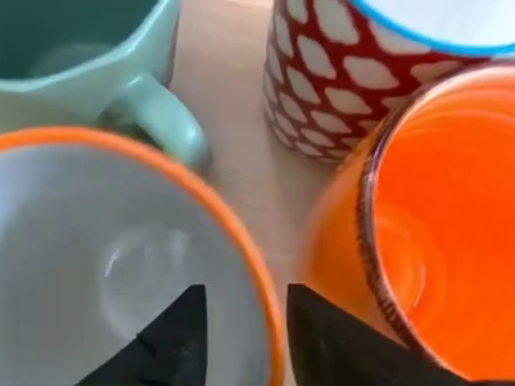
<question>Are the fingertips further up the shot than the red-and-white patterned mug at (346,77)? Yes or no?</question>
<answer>No</answer>
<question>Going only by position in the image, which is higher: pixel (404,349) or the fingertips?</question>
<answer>The fingertips</answer>
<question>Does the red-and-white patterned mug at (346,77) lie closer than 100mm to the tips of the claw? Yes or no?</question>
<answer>Yes</answer>
